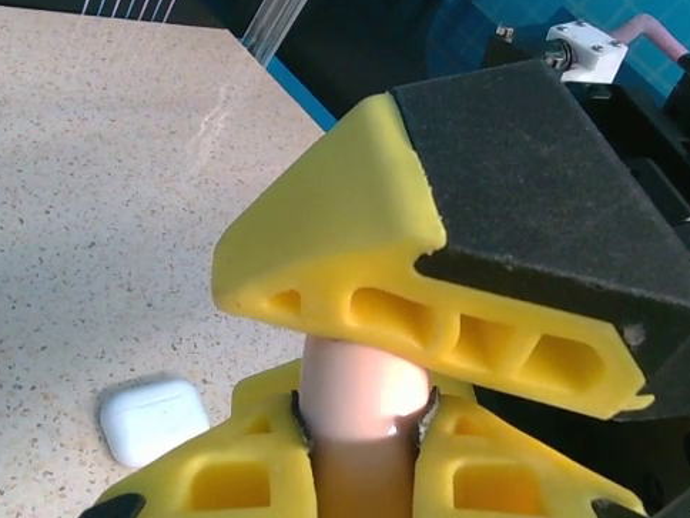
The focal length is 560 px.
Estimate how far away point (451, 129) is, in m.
0.082
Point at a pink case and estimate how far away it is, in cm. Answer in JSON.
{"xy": [361, 404], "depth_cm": 7.7}
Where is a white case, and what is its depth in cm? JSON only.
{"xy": [153, 418], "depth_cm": 31.5}
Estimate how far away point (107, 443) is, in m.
0.311
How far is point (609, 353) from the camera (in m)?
0.069
